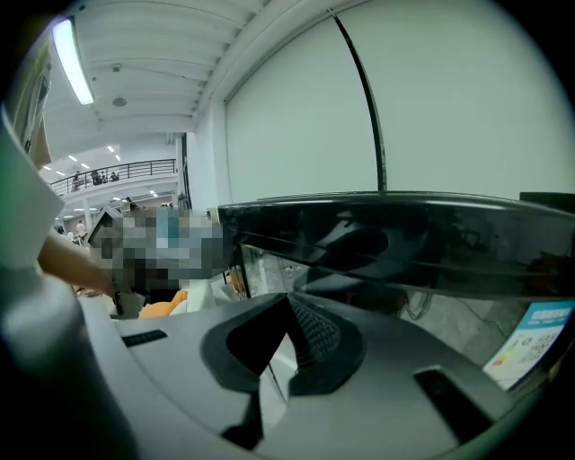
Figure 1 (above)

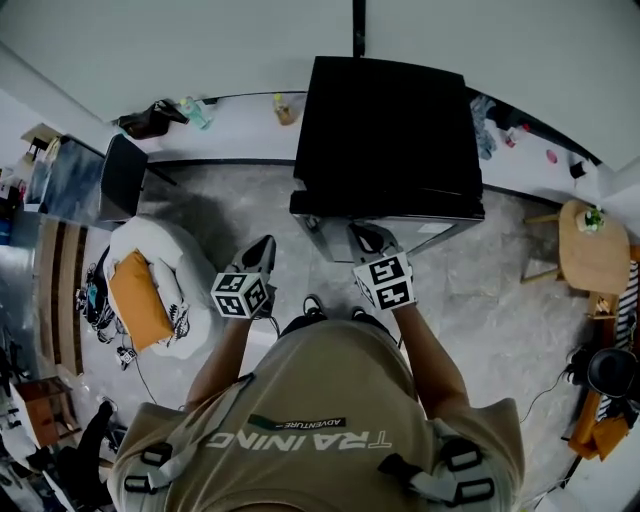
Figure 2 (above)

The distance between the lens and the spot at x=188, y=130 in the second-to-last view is 2.0m.
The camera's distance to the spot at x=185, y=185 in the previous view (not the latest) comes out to 5.2m.
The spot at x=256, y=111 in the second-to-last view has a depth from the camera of 1.1m.
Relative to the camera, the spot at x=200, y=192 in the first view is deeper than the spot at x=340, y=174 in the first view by 1.5m.
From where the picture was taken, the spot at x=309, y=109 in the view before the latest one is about 0.8m away.
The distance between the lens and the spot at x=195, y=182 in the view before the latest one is 2.4m.
